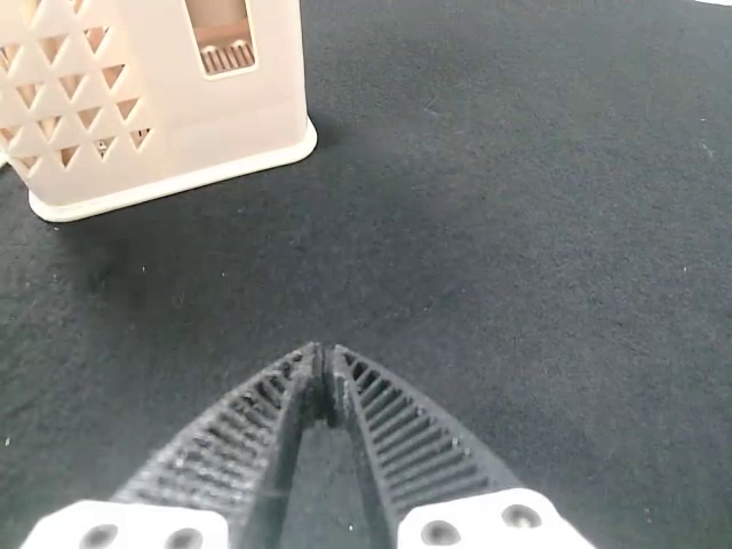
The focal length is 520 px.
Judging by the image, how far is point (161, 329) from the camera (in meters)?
0.230

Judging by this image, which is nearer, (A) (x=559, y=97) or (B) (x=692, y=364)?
(B) (x=692, y=364)

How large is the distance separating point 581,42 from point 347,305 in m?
0.269

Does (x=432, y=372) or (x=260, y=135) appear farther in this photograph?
(x=260, y=135)

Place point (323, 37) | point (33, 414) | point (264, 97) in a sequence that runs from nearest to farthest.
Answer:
point (33, 414)
point (264, 97)
point (323, 37)

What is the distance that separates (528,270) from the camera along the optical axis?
0.250 m

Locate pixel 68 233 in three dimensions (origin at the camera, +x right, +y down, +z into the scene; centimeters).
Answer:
(-14.7, -1.7, 26.3)

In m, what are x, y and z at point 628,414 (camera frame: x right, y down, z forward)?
(0.107, 0.058, 0.207)

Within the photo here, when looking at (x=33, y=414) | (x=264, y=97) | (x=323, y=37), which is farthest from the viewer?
(x=323, y=37)

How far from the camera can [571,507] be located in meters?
0.187

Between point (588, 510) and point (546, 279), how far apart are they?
0.332 feet

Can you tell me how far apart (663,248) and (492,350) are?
10.9cm

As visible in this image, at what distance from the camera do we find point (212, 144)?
0.926ft

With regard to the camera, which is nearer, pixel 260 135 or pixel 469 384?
pixel 469 384

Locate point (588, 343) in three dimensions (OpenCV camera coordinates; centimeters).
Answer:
(9.9, 3.3, 22.6)

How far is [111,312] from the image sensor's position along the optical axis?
236mm

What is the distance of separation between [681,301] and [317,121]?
0.218 metres

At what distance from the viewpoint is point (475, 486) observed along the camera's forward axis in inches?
3.40

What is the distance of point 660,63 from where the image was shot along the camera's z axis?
0.355 m

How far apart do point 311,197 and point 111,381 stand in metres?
0.131

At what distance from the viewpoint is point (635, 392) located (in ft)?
0.697

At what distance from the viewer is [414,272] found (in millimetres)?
249

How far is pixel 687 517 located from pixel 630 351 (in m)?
0.066
